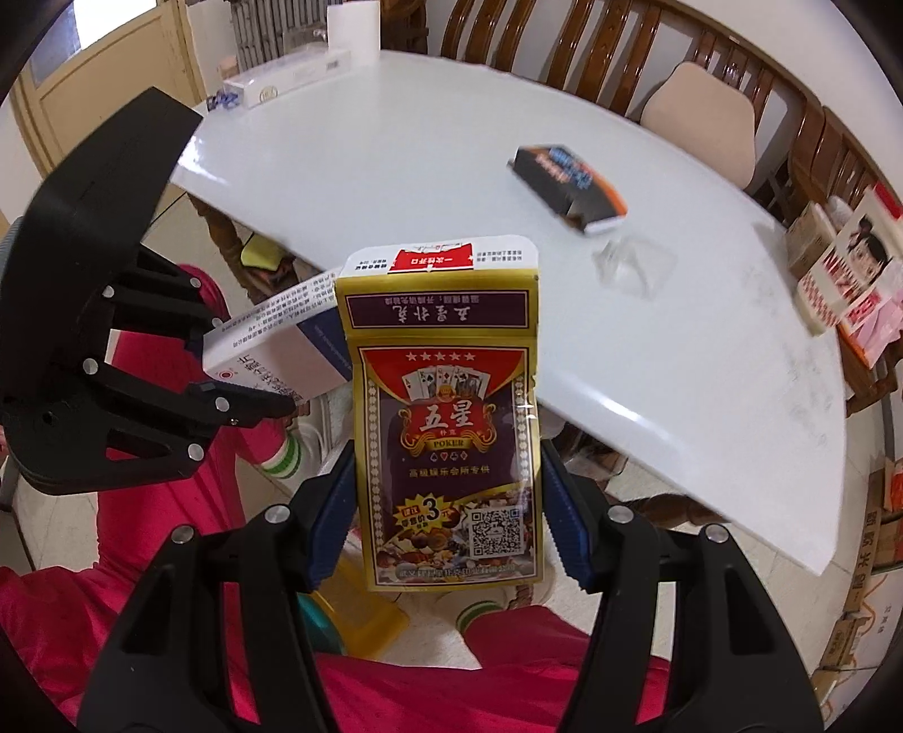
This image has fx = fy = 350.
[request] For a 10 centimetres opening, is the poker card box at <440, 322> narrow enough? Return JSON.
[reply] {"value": true}
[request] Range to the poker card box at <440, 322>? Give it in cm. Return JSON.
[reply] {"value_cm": 9.7}
